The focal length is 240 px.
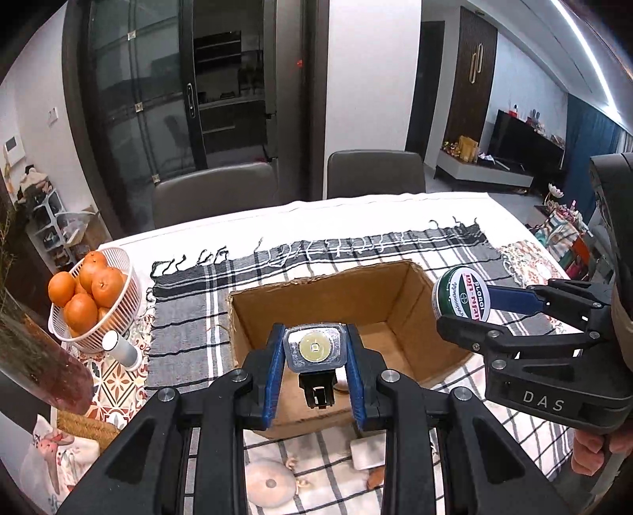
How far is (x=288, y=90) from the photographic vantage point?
1225 mm

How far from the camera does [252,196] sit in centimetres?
63.3

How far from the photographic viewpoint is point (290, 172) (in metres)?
1.663

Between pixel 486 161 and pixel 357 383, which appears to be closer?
pixel 357 383

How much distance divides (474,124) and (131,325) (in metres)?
3.439

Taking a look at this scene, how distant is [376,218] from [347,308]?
1.204 ft

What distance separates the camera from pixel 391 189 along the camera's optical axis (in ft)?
2.470

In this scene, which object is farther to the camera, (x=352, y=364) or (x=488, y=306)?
(x=488, y=306)

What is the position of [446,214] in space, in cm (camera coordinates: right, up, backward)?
(41.1, 16.9, -65.9)

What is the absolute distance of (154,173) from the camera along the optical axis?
1.239 metres

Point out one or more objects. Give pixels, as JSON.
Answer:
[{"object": "square clear lens", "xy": [315, 346]}]

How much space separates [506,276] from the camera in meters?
0.478

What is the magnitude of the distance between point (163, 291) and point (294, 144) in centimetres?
141.7

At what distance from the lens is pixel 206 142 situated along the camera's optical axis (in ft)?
8.993

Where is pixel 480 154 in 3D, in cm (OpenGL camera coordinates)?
(202.8, 139.7, -220.1)

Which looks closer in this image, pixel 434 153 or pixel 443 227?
pixel 443 227

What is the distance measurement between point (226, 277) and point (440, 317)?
41.5 centimetres

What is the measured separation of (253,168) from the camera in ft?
1.978
